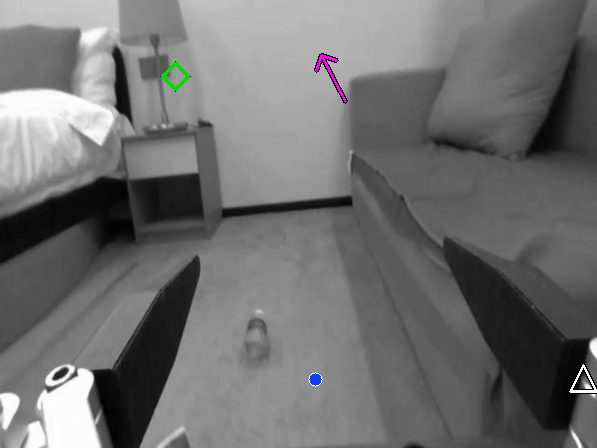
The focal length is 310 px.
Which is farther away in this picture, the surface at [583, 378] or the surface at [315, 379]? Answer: the surface at [315, 379]
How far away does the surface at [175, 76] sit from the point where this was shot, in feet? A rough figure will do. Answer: 6 feet
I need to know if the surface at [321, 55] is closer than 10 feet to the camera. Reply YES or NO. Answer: YES
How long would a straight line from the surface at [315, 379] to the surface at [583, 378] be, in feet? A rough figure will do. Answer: 2 feet
